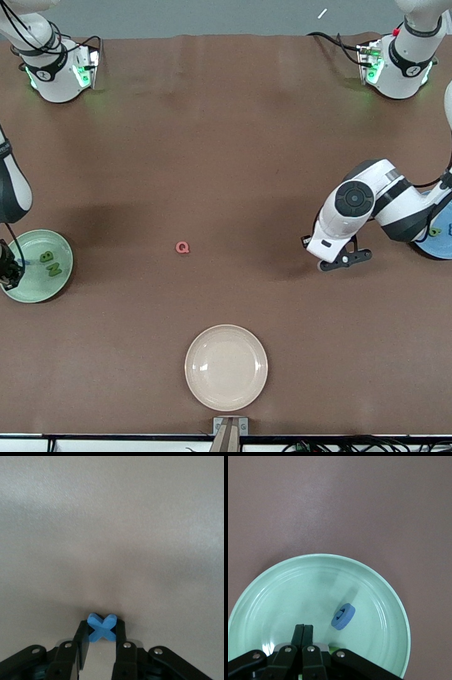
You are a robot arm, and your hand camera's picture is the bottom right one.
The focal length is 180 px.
How long do you think the blue round letter near x=343, y=616 is, in cm? Answer in a sentence.

Judging from the image, the blue round letter near x=343, y=616 is about 3.1 cm long.

Give the depth of the mint green plate near x=282, y=591 relative to the camera. Use cm. Answer in a sentence.

The mint green plate near x=282, y=591 lies at roughly 20.6 cm from the camera.

Q: distance between the mint green plate near x=282, y=591 and the blue round letter near x=343, y=616, in cm? Answer in a sentence.

In the real scene, the mint green plate near x=282, y=591 and the blue round letter near x=343, y=616 are separated by 7.3 cm, point to point.

The blue round letter near x=343, y=616 — depth, in cm? Answer in a sentence.

The range from the camera to the blue round letter near x=343, y=616 is 19.4 cm.

